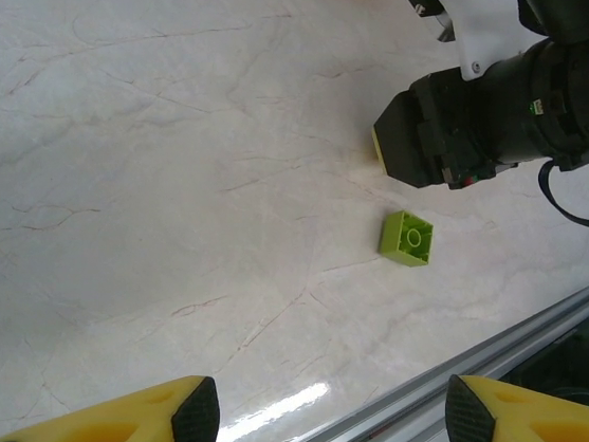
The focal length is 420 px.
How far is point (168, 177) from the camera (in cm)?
23.4
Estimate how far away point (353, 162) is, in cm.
31.0
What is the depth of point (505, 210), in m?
0.406
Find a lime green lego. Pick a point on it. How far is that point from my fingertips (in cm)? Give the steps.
Where the fingertips would meet: at (332, 398), depth ≈ 9.3 cm
Lime green lego: at (406, 234), depth ≈ 29.9 cm
Forward = object depth - fingertip depth = 29.9 - 9.3 = 20.6 cm
Right of the fingertips ≈ 5.5 cm
Down from the fingertips ≈ -4.0 cm
Total distance = √(forward² + right² + down²) = √(20.6² + 5.5² + (-4.0)²) = 21.7 cm
